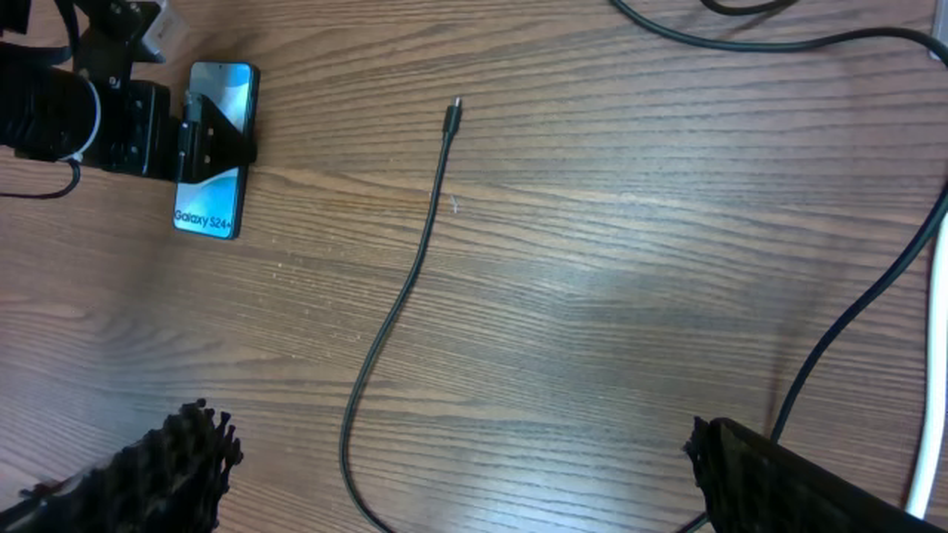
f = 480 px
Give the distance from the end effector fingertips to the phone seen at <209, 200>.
About 422 millimeters.
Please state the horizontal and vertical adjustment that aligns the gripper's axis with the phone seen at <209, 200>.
Left by 238 millimeters and down by 56 millimeters.
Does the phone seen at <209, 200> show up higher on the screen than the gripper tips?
Yes.
